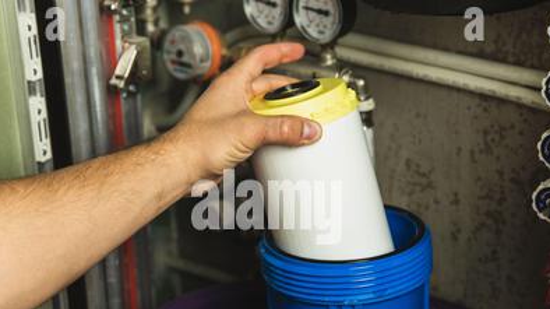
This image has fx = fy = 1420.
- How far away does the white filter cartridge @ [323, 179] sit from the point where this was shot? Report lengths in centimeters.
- About 149.3 cm.
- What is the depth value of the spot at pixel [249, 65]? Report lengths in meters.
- About 1.556 m.
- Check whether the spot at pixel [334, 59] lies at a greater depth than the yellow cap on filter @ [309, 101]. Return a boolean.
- True
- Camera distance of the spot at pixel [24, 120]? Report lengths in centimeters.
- About 166.2 cm.
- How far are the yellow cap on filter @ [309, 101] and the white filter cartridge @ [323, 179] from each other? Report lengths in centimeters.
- About 8.4 cm.
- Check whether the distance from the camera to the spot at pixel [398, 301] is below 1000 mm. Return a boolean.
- False
